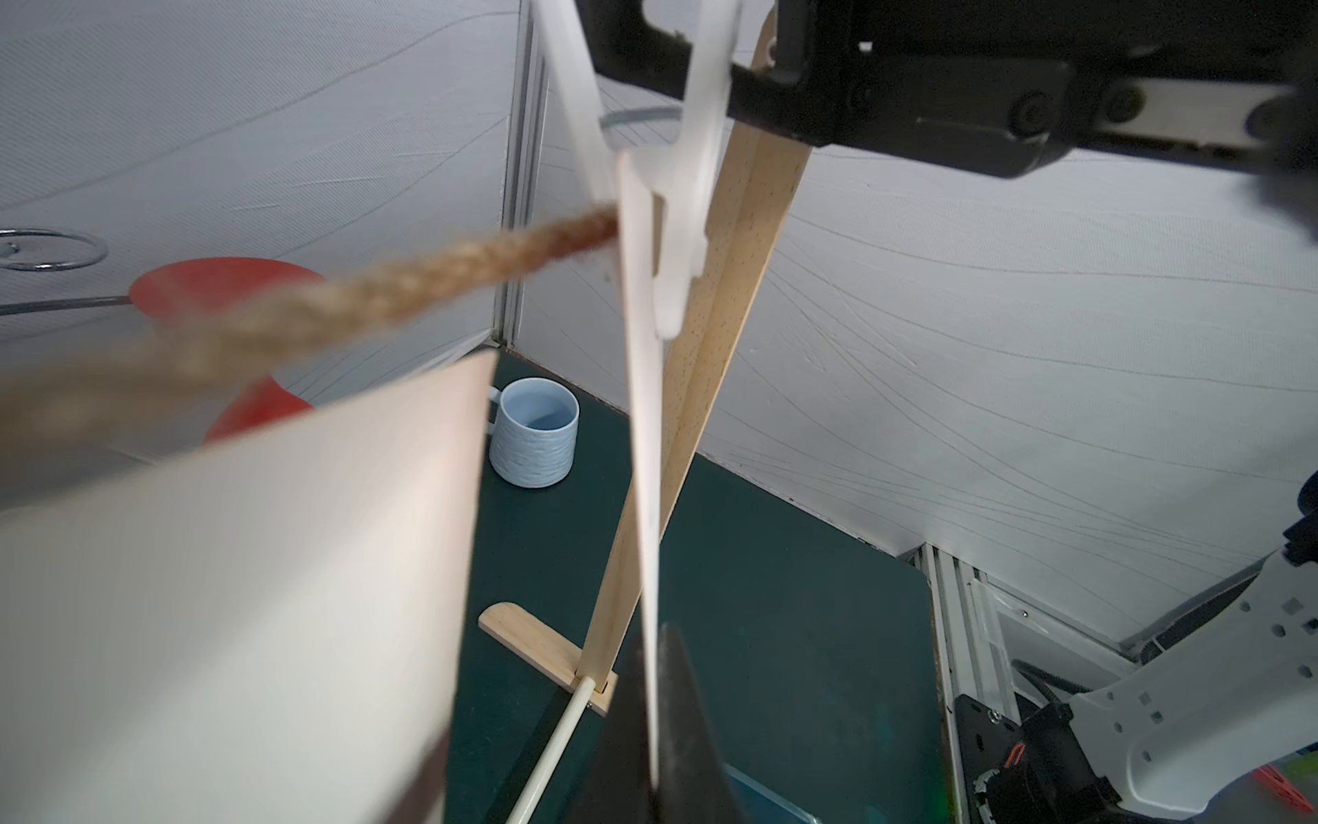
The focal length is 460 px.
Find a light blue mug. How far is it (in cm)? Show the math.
Location: (537, 465)
Edge pixels: (529, 487), (535, 377)
Apparent span = √((535 − 529)² + (487 − 377)²) = 110 px
Real span ≈ 12.4 cm
Distance from the camera = focal length × real span / apparent span = 460 × 12.4 / 110 = 51.9 cm
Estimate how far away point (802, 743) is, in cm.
42.2
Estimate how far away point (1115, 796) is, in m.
0.332
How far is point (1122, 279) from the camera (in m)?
0.457
